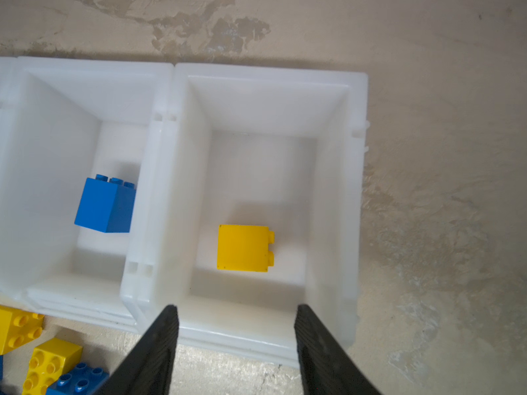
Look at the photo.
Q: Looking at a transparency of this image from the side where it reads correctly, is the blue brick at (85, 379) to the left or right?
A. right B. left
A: B.
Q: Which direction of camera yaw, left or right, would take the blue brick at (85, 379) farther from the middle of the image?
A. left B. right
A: B.
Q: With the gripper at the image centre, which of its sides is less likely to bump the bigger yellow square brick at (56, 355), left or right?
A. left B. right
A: B.
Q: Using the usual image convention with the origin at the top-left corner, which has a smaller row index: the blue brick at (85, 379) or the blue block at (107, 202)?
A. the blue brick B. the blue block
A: B.
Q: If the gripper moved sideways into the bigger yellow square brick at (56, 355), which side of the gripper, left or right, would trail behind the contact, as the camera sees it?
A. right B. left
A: A.
